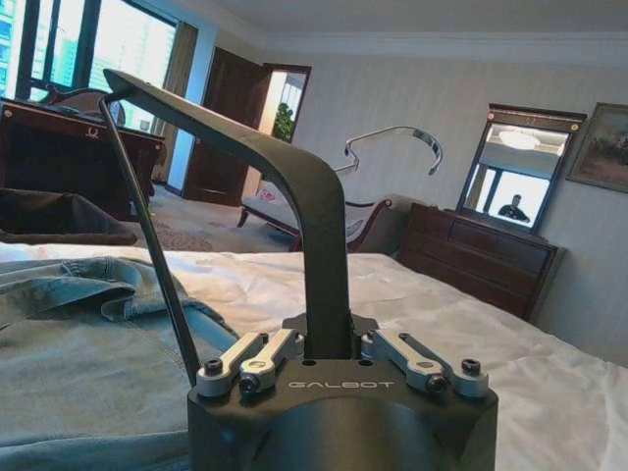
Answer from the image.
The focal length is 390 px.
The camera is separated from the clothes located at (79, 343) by 58 cm.
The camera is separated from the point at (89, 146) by 312 cm.
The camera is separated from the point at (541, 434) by 68 cm.
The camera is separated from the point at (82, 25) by 443 cm.
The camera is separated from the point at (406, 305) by 123 cm.
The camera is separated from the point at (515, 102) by 326 cm.
